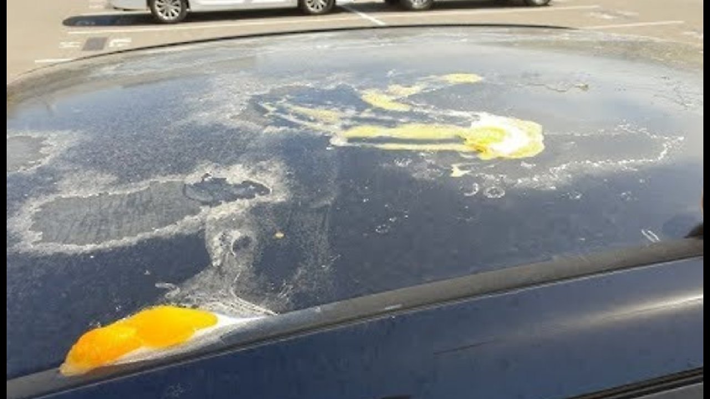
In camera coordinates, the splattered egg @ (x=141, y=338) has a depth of 760 millimetres.
